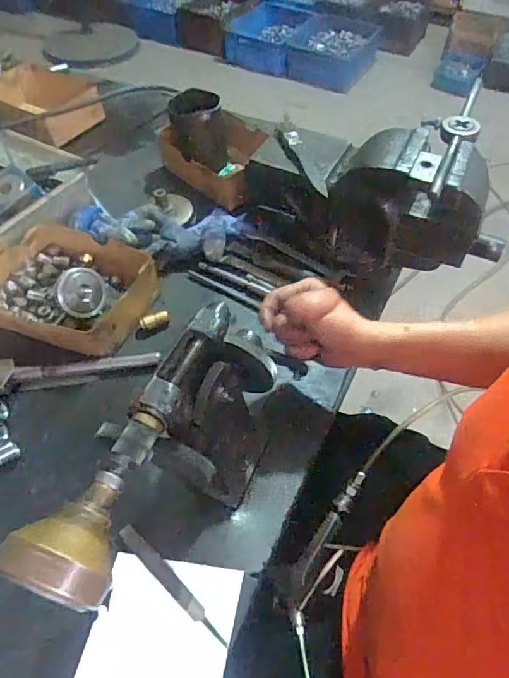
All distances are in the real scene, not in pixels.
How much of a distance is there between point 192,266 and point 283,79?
207.0 cm

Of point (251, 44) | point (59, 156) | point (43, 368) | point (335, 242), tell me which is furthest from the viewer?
point (251, 44)

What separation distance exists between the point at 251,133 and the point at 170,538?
1.908ft

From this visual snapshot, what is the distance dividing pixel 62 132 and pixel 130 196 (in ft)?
0.513

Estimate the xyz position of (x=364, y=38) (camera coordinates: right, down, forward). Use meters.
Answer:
(0.579, -1.571, 2.458)

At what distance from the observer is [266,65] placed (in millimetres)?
2317

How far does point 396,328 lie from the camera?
0.455 m

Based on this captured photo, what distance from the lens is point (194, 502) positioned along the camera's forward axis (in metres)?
0.464

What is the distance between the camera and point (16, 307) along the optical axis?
1.947 feet

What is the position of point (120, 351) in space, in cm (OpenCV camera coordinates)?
(-14.6, 1.3, 56.7)

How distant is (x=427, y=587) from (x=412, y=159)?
440 mm

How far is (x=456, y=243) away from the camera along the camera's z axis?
1.961 feet

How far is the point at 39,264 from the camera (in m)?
0.624

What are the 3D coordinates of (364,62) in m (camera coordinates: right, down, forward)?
(0.571, -1.415, 2.411)

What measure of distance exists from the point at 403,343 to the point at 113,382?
0.314 meters

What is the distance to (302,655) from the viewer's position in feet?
1.623

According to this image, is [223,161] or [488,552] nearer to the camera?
[488,552]

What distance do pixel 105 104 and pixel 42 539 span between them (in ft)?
2.458

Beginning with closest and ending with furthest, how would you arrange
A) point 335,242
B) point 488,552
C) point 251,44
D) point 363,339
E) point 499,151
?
point 488,552 < point 363,339 < point 335,242 < point 499,151 < point 251,44

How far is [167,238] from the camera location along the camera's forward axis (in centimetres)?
64.2

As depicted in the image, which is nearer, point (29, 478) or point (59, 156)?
point (29, 478)

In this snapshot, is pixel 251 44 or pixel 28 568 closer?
pixel 28 568

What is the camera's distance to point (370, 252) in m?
0.635
